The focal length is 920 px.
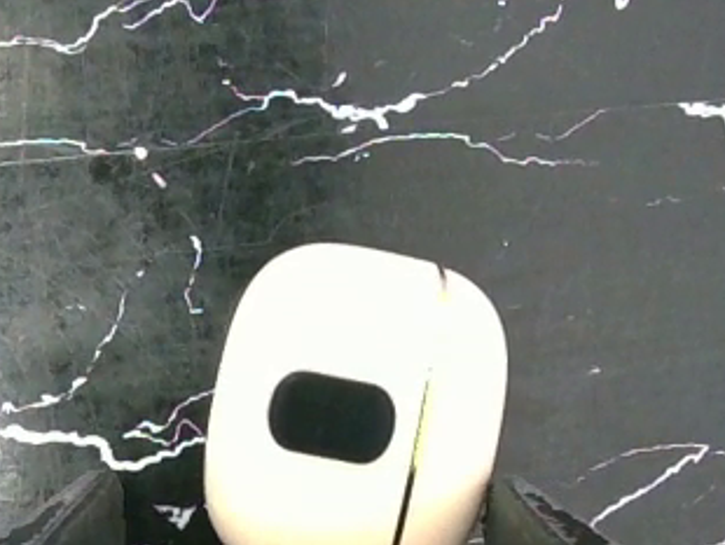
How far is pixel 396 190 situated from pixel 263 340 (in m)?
0.04

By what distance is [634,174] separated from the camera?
17.3cm

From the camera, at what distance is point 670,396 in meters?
0.17

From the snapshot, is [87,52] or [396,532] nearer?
[396,532]

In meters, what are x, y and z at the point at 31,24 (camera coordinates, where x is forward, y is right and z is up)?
(0.152, -0.055, 0.041)

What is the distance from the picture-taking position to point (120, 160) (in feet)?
0.50

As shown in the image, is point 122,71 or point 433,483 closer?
point 433,483

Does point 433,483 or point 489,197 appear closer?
point 433,483

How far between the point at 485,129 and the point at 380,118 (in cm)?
1.9

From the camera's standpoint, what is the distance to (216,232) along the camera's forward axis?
156 mm

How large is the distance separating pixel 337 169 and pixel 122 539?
0.235 ft

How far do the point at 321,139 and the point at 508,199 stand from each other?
3.5cm

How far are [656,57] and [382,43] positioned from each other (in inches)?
2.02

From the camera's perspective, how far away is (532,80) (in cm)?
17.0

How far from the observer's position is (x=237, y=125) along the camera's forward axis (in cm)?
15.8

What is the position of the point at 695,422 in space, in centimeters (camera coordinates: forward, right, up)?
(17.1, 6.2, -2.8)

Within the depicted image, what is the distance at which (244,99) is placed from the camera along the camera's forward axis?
0.16 metres

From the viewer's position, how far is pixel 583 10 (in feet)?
0.57

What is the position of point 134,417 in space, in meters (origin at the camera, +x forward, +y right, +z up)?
(0.150, -0.038, -0.024)

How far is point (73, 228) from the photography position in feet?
0.49
